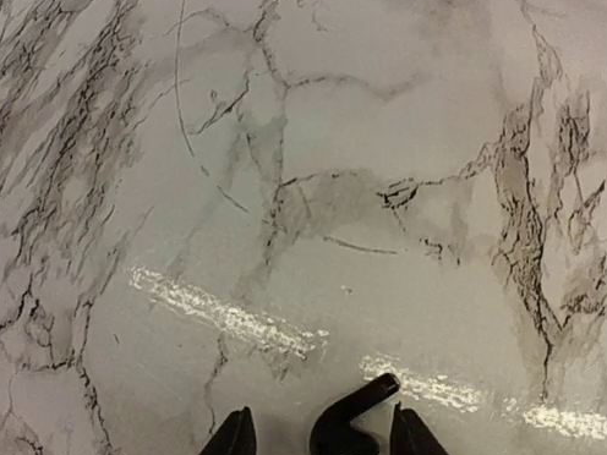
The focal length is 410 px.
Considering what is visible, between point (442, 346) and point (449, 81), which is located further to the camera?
point (449, 81)

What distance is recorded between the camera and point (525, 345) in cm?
11.0

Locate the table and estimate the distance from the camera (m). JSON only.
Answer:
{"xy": [409, 158], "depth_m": 0.134}

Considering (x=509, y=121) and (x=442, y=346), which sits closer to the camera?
(x=442, y=346)

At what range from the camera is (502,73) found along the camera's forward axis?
0.475 ft

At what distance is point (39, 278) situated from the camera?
0.128 metres

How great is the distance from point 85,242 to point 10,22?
0.172m

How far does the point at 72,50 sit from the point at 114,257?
0.114 m

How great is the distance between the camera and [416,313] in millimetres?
116

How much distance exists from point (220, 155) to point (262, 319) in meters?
0.058

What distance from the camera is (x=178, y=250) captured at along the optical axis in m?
0.128

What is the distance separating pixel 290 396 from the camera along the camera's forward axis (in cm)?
11.1

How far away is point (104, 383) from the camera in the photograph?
114mm

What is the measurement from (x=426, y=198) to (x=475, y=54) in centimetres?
7.2

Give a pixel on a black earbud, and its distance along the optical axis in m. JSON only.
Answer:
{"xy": [345, 439], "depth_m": 0.102}

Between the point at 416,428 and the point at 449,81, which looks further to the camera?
the point at 449,81

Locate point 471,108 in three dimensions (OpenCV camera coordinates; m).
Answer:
(0.062, -0.044, 0.140)

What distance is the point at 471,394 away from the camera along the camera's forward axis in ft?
0.350

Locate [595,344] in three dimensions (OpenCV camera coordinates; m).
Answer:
(0.094, 0.039, 0.107)
